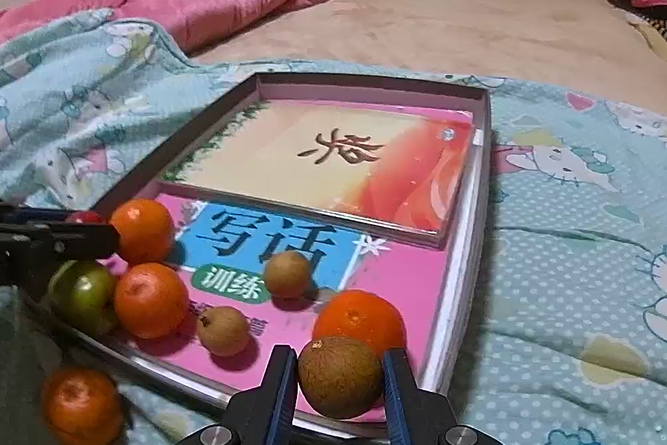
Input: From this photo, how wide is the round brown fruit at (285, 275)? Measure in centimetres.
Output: Roughly 2.3 centimetres.
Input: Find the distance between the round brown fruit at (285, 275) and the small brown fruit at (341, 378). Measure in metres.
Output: It's about 0.092 metres.
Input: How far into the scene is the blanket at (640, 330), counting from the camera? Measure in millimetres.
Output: It's roughly 152 millimetres from the lens.
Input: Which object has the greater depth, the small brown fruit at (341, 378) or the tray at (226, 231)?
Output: the tray
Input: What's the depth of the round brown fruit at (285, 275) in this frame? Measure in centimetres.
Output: Estimated at 19.2 centimetres.
